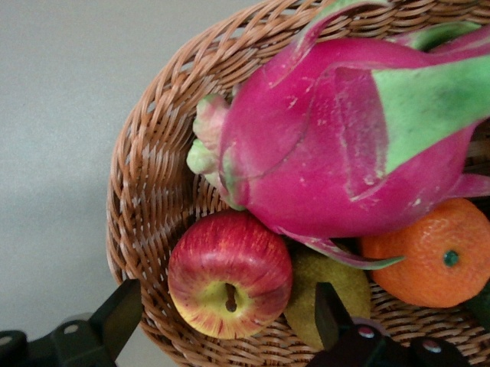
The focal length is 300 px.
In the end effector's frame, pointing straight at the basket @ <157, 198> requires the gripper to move up.
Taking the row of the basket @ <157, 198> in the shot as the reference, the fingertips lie below it.
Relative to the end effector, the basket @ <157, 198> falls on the left.
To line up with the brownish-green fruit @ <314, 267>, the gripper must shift right.
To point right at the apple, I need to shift 0.2 cm right and 2.3 cm up.
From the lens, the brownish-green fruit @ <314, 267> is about 17.8 cm away.
